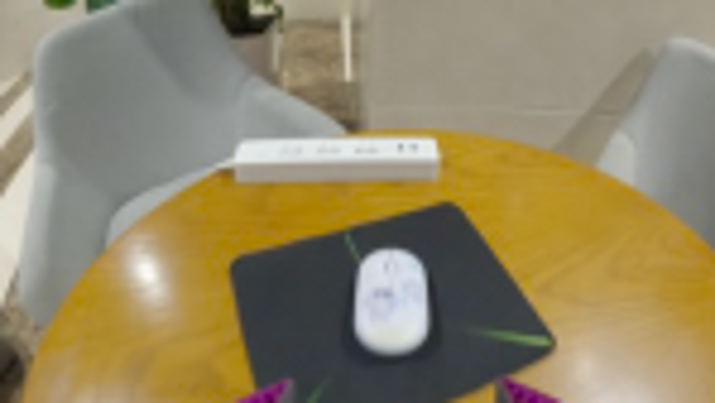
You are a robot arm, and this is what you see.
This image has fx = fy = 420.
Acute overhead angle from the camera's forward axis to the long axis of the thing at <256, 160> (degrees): 88°
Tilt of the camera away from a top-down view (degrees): 48°
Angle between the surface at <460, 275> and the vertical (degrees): 89°
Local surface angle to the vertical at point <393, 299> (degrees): 87°
